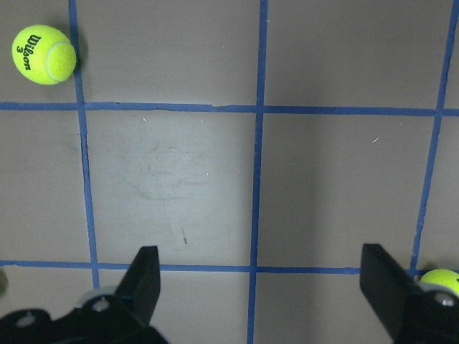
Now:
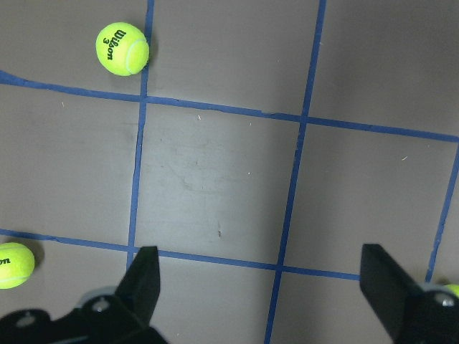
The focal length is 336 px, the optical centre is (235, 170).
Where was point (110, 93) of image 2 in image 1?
[44, 104]
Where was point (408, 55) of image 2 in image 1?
[368, 24]
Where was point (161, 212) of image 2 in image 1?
[120, 224]
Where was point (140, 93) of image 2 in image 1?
[76, 100]
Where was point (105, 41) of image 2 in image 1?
[18, 49]
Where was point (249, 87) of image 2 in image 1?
[194, 80]
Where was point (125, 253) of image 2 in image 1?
[90, 270]
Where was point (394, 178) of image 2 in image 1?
[367, 163]
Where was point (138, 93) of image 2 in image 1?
[75, 100]
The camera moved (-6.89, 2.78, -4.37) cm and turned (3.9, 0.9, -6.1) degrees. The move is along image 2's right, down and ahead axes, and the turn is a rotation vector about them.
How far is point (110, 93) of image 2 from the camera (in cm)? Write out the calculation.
Same point in image 1: (44, 104)
Lens distortion: small
Without the rotation = (44, 104) rotated by (-3.9, -0.9, 6.1) degrees = (46, 107)
Parallax in x = 46 − 110 = -64 px
Pixels from centre = 46 − 235 = -189 px
Depth = (focal length × move right − pixels from centre × move ahead) / parallax = (336 × (-6.89) − (-189) × (-4.37)) / (-64) = (-2315.04 − 825.93) / (-64) = -3140.97 / (-64) = 49.1 cm
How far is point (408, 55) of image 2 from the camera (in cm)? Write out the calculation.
Same point in image 1: (368, 24)
Lens distortion: small
Without the rotation = (368, 24) rotated by (-3.9, -0.9, 6.1) degrees = (372, 65)
Parallax in x = 372 − 408 = -36 px
Pixels from centre = 372 − 235 = 137 px
Depth = (focal length × move right − pixels from centre × move ahead) / parallax = (336 × (-6.89) − 137 × (-4.37)) / (-36) = (-2315.04 − (-598.69)) / (-36) = -1716.35 / (-36) = 47.7 cm
